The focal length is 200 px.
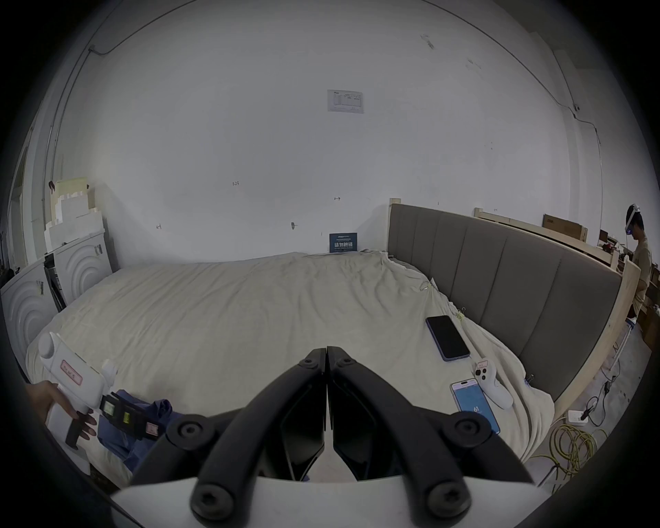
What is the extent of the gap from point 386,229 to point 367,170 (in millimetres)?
397

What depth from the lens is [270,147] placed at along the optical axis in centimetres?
97.5

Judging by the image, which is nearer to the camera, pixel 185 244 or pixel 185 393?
pixel 185 393

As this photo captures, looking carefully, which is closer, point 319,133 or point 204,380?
point 204,380

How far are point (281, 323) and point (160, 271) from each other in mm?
1001

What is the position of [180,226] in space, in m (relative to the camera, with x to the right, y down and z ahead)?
(-0.997, -0.254, 1.034)

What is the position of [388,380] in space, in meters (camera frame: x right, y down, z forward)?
(0.124, 0.244, 0.355)

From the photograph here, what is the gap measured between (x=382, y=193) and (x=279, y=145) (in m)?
0.690

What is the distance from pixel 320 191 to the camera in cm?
110.9

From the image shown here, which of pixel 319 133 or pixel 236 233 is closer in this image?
pixel 319 133

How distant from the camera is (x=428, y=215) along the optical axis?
0.718 meters

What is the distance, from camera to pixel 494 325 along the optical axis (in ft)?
1.236

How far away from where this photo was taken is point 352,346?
454 millimetres

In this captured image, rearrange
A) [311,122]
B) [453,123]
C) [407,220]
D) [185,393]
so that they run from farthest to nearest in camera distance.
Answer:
[453,123]
[311,122]
[407,220]
[185,393]

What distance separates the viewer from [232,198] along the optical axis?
104.0 centimetres

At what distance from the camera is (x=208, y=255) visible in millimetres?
1128

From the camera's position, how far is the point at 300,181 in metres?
1.071

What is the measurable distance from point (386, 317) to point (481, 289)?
11.51 inches

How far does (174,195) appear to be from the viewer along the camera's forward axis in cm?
95.8

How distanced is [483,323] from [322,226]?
3.219ft

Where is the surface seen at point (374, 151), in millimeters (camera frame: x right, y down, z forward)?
(272, -698, 1057)

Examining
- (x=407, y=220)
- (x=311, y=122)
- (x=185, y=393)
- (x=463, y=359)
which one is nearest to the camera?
(x=185, y=393)

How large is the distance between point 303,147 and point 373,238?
28.30 inches
